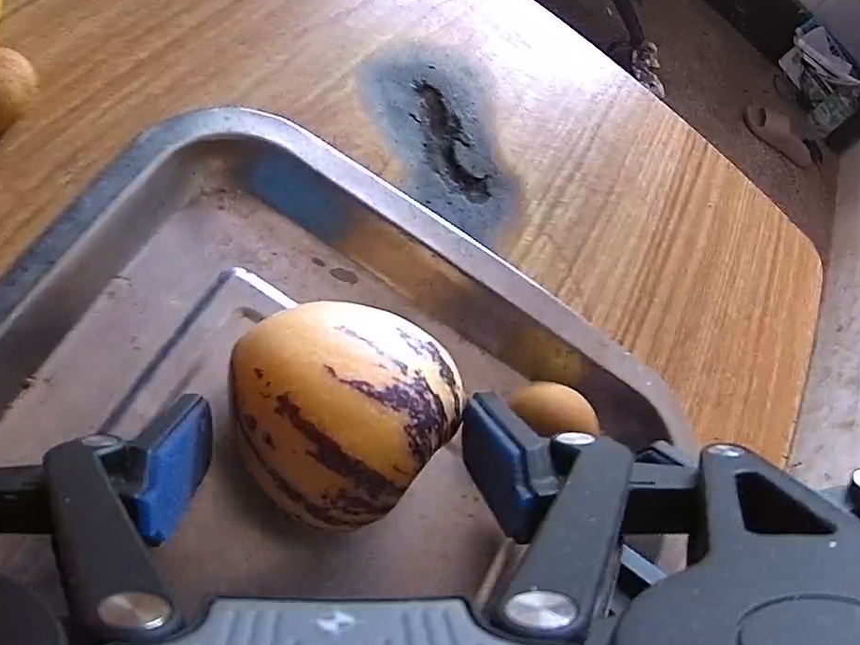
<question>To bring the metal tray at (230, 216) to the middle of the view, should the viewport pan right or left?</question>
<answer>left</answer>
<question>If you pull the metal tray at (230, 216) toward the centre of the photo, on which side of it are you, left or right?</question>
<answer>right</answer>
